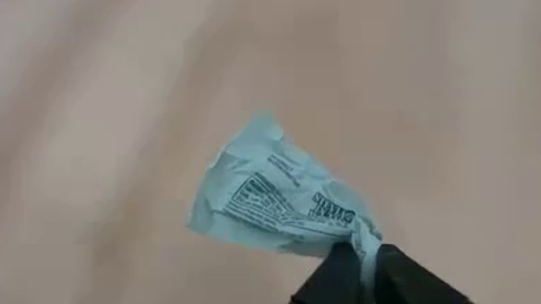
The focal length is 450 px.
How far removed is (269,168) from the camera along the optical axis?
0.366ft

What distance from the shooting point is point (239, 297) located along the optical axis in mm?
170

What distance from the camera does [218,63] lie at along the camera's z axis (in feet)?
0.674

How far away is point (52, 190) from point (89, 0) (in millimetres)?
86

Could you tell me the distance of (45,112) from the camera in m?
0.189

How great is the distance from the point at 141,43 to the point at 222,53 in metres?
0.034

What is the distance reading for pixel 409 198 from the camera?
0.629 ft

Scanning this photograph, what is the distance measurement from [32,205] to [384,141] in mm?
143

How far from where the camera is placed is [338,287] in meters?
0.078

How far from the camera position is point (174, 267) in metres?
0.172

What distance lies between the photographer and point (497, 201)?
7.71 inches

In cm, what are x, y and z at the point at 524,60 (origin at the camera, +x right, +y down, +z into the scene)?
(13.4, -4.8, 22.8)

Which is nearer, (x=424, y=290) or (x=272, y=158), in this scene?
(x=424, y=290)

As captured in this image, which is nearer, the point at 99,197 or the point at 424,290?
the point at 424,290

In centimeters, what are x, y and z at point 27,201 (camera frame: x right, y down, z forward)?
(-8.9, 1.9, 17.5)

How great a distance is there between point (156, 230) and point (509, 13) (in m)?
0.212

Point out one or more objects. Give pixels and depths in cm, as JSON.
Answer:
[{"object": "green-and-white Stevia packet", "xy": [272, 197], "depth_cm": 10.9}]

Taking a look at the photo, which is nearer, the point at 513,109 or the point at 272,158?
the point at 272,158
